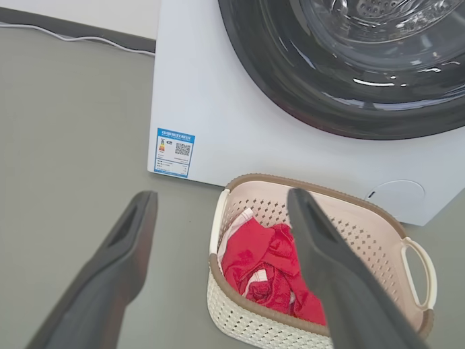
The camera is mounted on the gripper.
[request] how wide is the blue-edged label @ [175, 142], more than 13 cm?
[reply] no
